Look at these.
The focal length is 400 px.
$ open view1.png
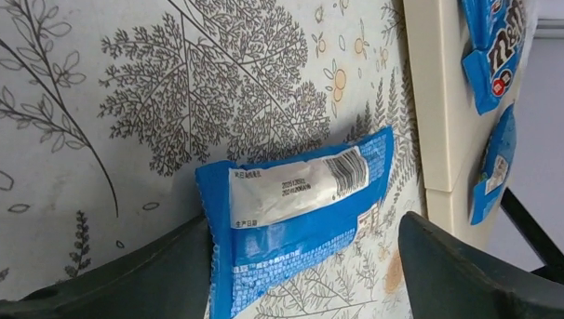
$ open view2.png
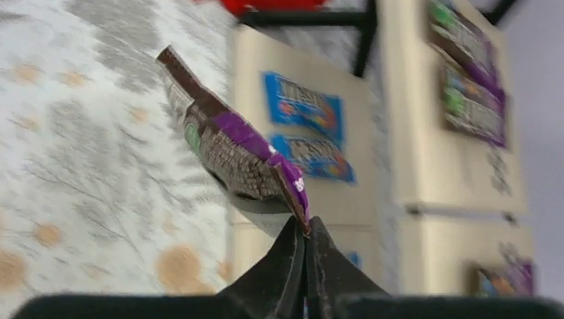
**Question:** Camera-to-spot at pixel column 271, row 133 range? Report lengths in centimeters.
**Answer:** 46.8 cm

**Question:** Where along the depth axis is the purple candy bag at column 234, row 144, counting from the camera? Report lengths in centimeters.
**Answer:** 13.7 cm

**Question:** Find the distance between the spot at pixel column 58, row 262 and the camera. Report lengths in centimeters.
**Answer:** 33.0 cm

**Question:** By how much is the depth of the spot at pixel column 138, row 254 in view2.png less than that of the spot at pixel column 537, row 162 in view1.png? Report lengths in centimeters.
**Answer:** 30.7 cm

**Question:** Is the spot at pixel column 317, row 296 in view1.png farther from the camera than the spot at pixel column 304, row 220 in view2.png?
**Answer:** yes

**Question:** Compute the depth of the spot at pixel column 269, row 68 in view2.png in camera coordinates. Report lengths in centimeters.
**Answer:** 48.9 cm

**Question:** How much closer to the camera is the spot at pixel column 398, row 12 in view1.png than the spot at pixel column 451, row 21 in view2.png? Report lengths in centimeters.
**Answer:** 9.5 cm

